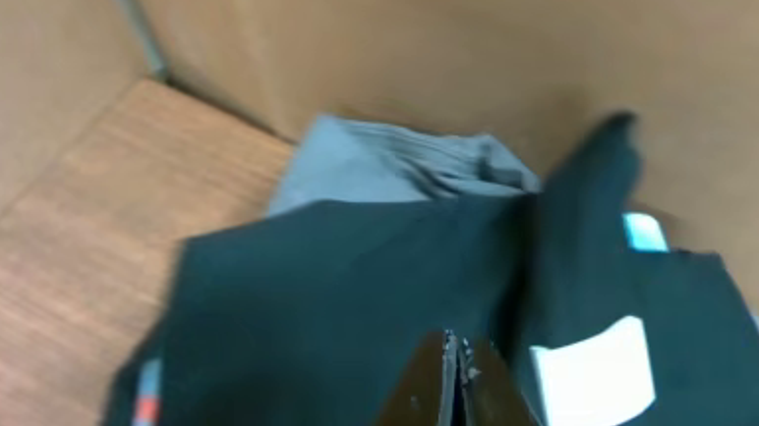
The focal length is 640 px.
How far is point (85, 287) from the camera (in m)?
0.375
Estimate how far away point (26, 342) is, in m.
0.354
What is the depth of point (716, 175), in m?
0.288
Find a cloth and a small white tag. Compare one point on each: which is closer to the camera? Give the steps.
Cloth: at (364, 161), depth ≈ 31.7 cm
Small white tag: at (596, 379), depth ≈ 21.2 cm
Compare the depths: 21.2 < 31.7
Closer to the camera: small white tag
